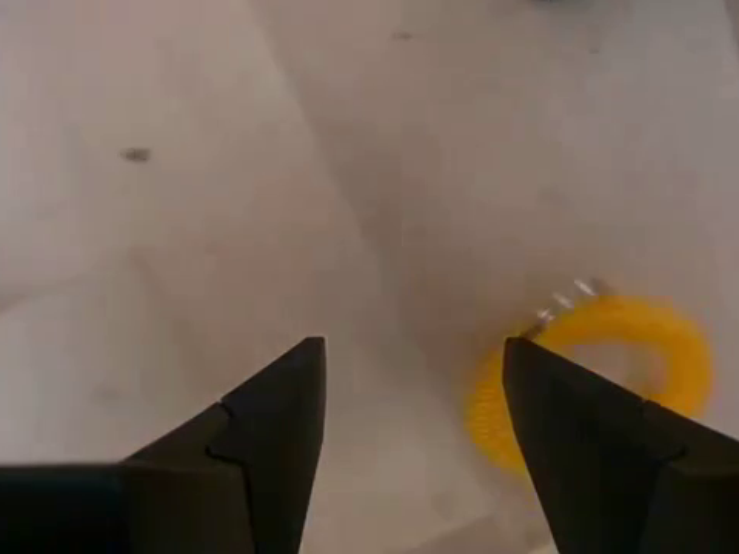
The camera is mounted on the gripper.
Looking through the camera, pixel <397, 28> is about 120 mm away.
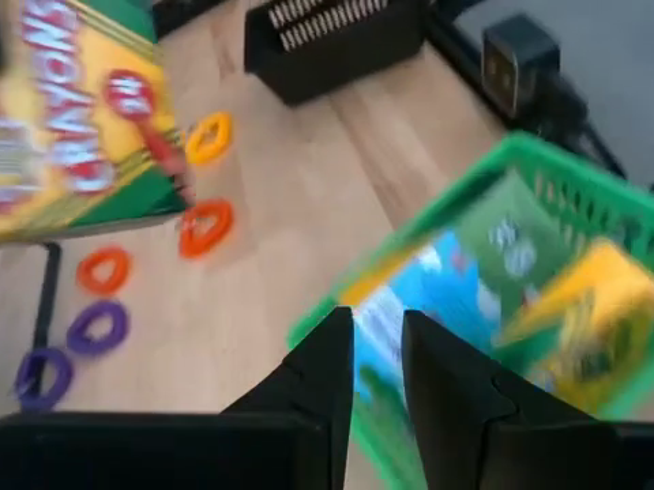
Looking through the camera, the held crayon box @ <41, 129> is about 108 mm away.
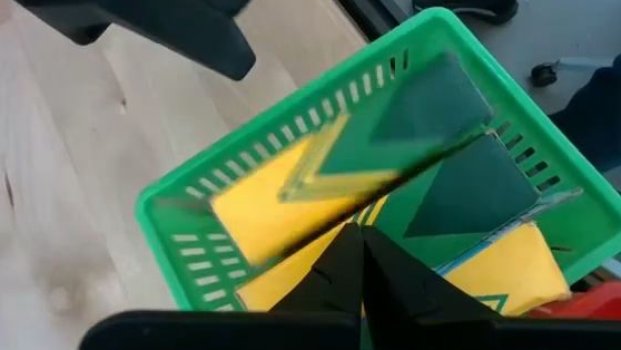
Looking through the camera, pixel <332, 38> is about 211 mm away.
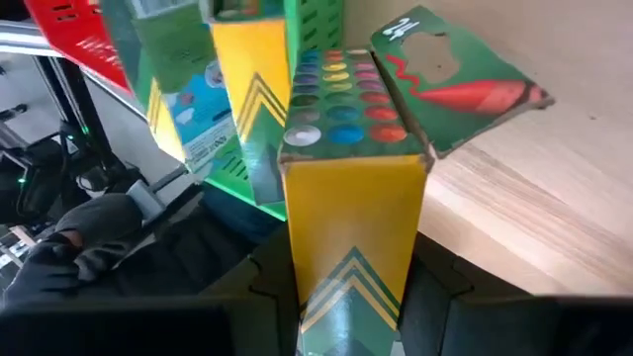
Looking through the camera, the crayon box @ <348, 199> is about 62 mm away.
